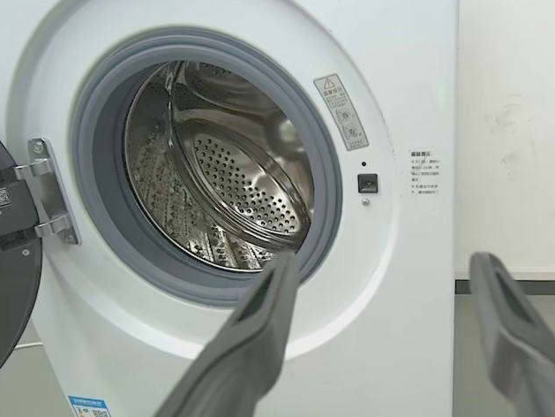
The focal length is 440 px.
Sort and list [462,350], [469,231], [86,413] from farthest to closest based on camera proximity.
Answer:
1. [469,231]
2. [462,350]
3. [86,413]

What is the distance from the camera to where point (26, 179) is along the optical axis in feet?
1.974

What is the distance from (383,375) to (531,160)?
2.227 ft

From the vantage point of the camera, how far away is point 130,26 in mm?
521

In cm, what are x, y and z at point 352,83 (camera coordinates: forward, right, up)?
(45.2, 7.6, 12.9)

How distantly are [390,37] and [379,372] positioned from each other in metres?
0.400

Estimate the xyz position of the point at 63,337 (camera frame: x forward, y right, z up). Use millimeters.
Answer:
(706, -311, -192)

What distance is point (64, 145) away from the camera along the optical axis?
0.611 m

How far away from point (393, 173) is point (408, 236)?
0.072m

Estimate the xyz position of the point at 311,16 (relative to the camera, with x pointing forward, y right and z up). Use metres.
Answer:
(0.436, 0.033, 0.185)

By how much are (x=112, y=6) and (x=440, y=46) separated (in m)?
0.348

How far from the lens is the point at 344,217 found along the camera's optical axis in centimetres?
50.9

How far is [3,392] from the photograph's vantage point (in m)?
1.053

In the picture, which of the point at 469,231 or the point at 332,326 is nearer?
the point at 332,326

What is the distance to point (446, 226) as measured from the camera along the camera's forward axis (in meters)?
0.447

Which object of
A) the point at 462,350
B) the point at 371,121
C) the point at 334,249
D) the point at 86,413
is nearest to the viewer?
the point at 371,121

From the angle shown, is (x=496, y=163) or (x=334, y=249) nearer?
(x=334, y=249)

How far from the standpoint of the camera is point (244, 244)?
3.124 feet

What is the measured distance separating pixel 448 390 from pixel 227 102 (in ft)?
2.220

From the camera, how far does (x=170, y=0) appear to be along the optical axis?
1.616 feet

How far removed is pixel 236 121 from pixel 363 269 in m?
0.510

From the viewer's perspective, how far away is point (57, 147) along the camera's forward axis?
0.615m

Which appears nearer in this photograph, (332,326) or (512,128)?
(332,326)
